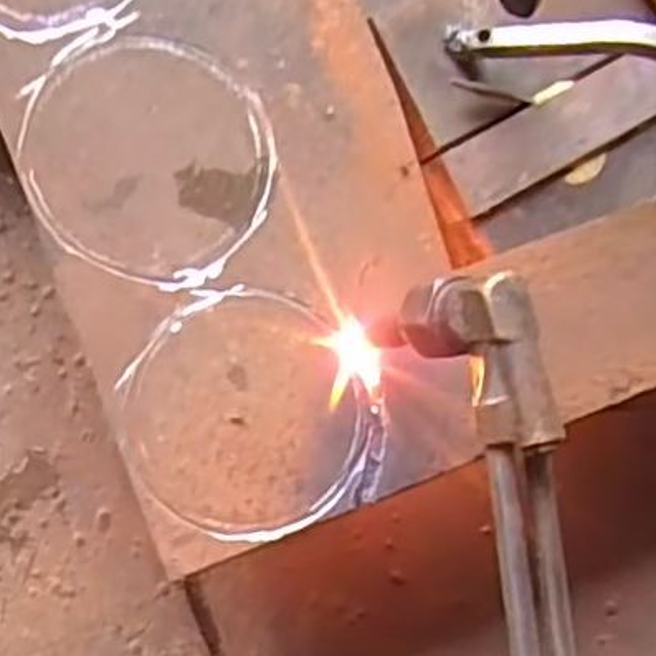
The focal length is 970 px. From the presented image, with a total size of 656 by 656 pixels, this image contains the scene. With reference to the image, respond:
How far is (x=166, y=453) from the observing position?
36.0cm

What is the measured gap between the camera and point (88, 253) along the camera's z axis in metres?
0.361

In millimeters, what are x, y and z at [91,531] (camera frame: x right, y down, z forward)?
(-100, 86, 408)

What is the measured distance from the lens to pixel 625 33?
372 millimetres

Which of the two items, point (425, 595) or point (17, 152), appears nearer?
point (17, 152)

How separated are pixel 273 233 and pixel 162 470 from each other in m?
0.098

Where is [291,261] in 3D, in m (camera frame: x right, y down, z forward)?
(-0.014, -0.025, 0.374)

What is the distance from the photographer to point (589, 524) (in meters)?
0.459

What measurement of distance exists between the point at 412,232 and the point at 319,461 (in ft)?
0.315

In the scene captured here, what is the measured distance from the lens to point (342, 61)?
15.05 inches

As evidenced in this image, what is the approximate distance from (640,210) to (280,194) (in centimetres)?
14.8

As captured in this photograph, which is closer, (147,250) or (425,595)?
(147,250)

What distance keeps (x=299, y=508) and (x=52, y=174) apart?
154 millimetres

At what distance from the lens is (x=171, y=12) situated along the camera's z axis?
37.3 cm

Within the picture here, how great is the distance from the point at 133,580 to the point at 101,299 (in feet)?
0.419

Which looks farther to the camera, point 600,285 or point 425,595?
point 425,595

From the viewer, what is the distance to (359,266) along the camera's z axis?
37.8cm

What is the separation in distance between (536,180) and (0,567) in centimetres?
27.3

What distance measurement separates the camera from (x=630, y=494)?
1.518ft

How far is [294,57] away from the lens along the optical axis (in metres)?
0.379

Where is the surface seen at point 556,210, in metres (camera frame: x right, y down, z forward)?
(0.095, -0.049, 0.408)
